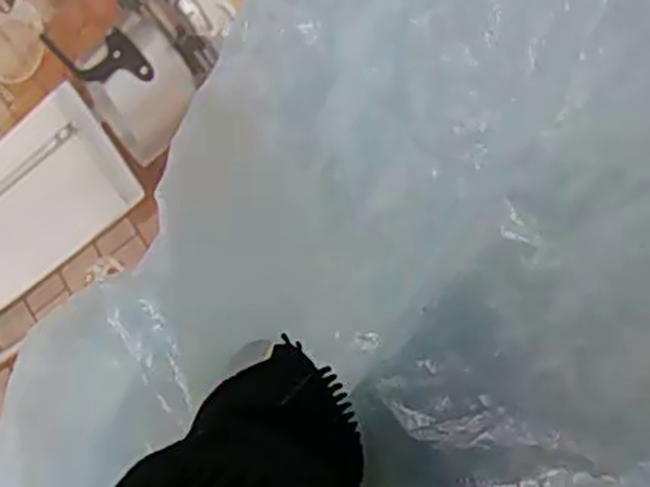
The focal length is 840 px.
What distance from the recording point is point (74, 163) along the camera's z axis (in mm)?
575

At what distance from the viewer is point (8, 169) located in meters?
0.59

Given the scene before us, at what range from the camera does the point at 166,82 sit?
0.57m

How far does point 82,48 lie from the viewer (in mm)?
600

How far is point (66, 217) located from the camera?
1.842ft

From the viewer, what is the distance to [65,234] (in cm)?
55.7

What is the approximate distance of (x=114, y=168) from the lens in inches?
22.22
